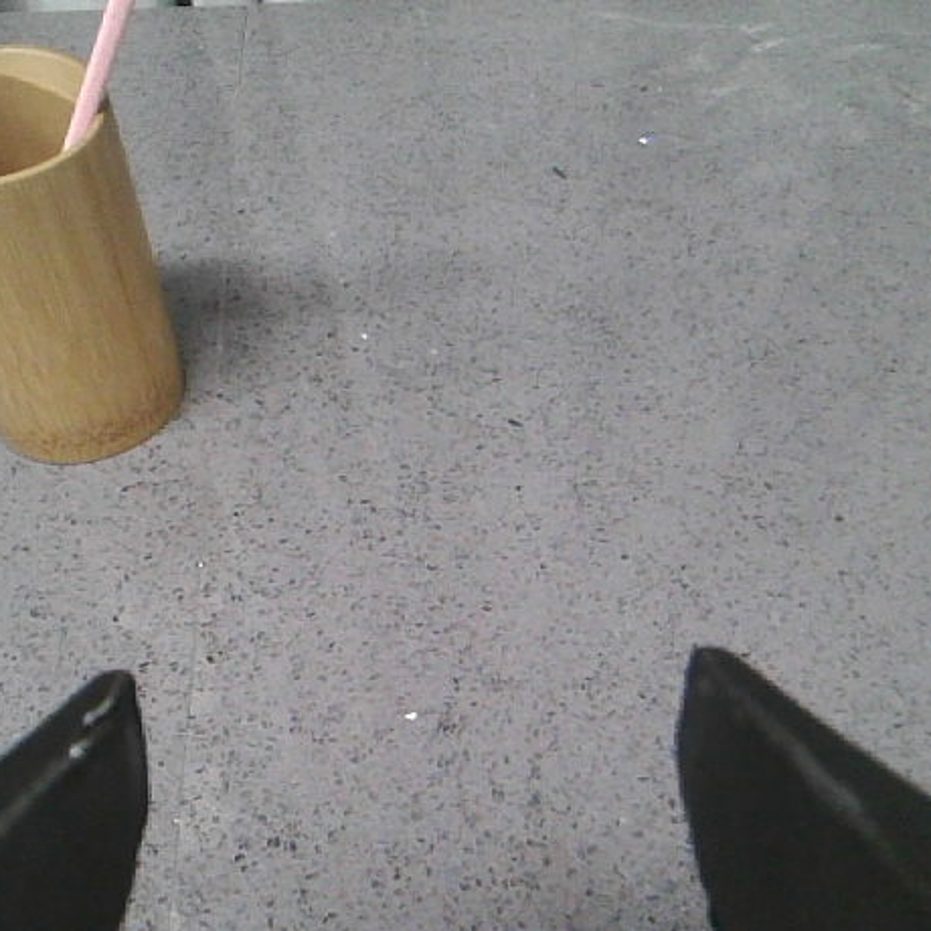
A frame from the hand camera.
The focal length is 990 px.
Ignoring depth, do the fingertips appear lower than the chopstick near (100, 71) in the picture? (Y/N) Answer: Y.
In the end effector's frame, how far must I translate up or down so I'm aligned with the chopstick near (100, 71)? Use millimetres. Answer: Move 75 millimetres up.
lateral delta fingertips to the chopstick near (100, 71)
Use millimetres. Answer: Maybe 96 millimetres to the left.
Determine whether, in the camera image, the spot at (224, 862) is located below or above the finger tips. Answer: In the camera image, the spot at (224, 862) is below the finger tips.
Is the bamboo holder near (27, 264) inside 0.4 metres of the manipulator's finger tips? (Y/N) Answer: Y
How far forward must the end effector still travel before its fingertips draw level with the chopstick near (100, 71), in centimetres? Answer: 22.5 centimetres ahead.
